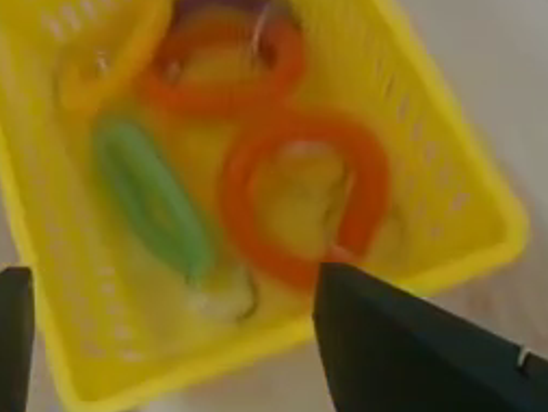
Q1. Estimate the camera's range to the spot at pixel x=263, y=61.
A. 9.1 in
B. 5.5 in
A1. A

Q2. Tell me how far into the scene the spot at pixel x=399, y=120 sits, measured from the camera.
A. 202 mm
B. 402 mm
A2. A

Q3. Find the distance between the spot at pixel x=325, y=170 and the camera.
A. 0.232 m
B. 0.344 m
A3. A

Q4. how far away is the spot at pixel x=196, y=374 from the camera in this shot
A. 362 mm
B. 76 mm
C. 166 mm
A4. C

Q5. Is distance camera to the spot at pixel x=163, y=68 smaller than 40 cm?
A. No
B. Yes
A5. B

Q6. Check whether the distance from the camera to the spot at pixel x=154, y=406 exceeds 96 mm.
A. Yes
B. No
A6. A

